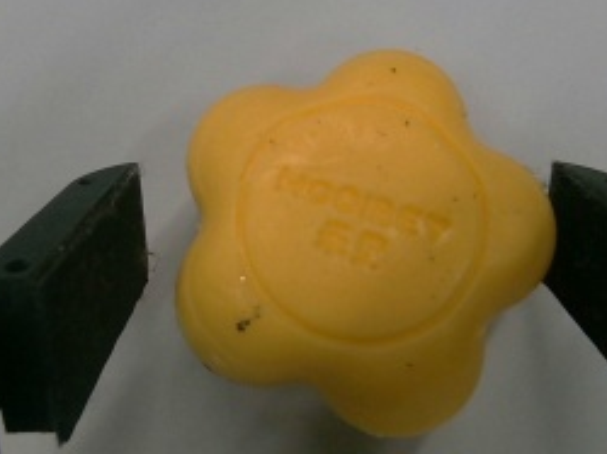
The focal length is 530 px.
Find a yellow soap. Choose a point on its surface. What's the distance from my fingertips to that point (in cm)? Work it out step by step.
Where the fingertips would meet: at (334, 197), depth ~ 11.4 cm
Yellow soap: at (365, 241), depth ~ 8.2 cm
Ahead = object depth - fingertip depth = 8.2 - 11.4 = -3.2 cm
Right of the fingertips ~ 0.2 cm
Down from the fingertips ~ 0.5 cm
Straight-line distance = sqrt(ahead**2 + right**2 + down**2) = sqrt((-3.2)**2 + 0.2**2 + 0.5**2) = 3.2 cm
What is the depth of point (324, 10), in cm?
13.3
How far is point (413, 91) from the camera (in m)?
0.092
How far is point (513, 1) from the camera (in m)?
0.132
